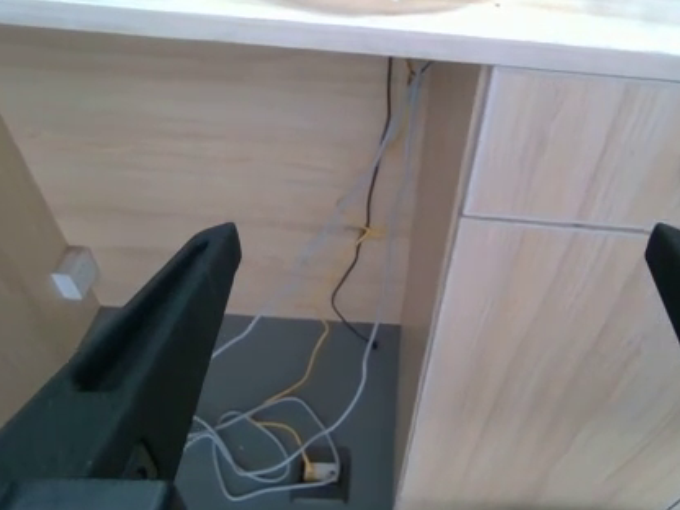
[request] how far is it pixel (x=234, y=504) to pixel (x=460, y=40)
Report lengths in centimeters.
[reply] 99.8 centimeters.
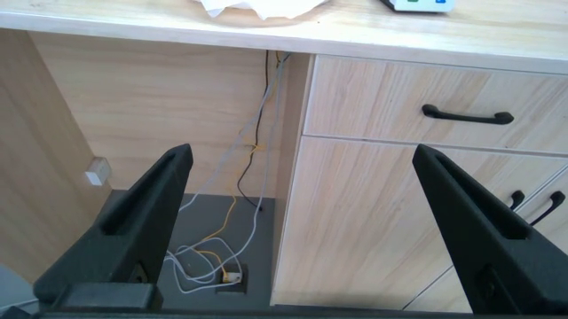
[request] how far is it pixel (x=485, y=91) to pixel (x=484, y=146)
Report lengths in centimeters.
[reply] 10.5 centimeters.
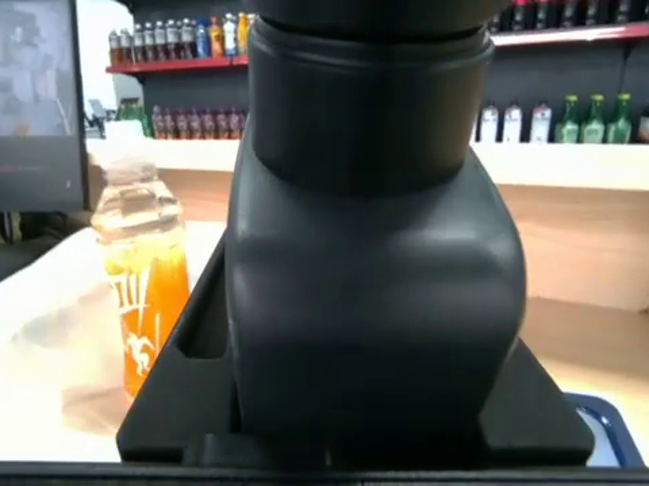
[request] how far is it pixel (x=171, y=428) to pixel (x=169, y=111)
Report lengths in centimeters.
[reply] 228.1 centimeters.
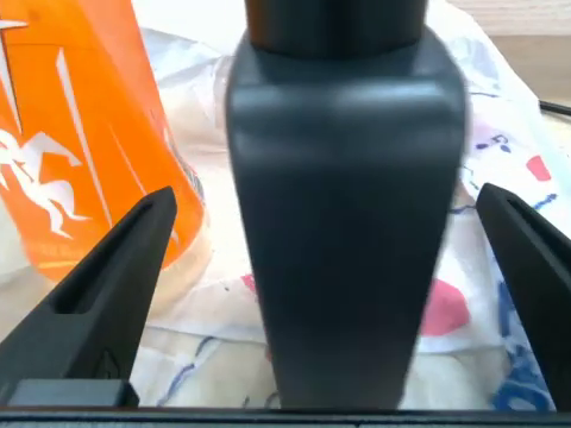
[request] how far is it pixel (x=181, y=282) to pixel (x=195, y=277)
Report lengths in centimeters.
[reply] 0.6 centimeters.
